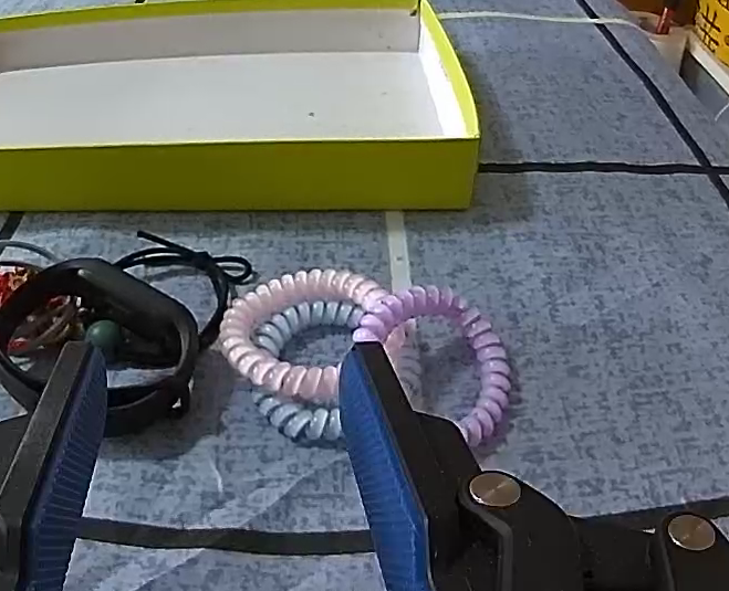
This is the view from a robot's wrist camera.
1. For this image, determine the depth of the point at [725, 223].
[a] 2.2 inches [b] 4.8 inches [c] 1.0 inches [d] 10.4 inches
d
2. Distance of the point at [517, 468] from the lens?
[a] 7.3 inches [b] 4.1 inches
a
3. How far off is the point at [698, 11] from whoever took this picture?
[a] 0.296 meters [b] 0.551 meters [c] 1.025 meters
c
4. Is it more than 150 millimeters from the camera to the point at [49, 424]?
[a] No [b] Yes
a
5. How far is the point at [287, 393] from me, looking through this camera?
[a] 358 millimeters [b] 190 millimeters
b
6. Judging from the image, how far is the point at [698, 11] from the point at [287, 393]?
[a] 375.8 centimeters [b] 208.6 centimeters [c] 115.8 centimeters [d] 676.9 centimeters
c
